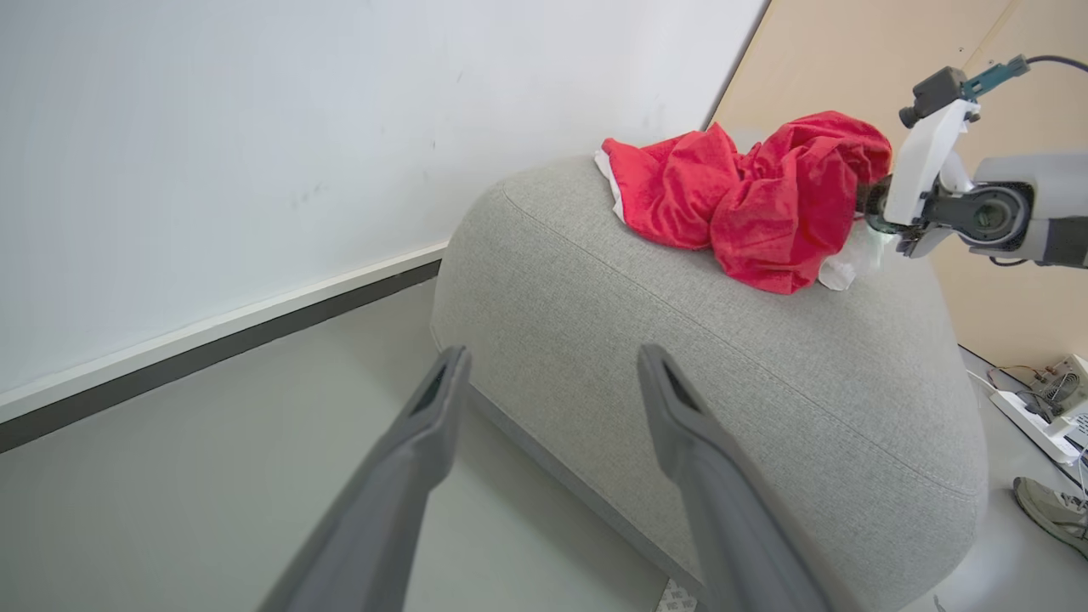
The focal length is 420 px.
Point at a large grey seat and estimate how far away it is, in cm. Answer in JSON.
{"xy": [766, 382], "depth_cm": 31.0}
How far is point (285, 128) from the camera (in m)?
0.413
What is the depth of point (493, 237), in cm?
40.8
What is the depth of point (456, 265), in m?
0.439
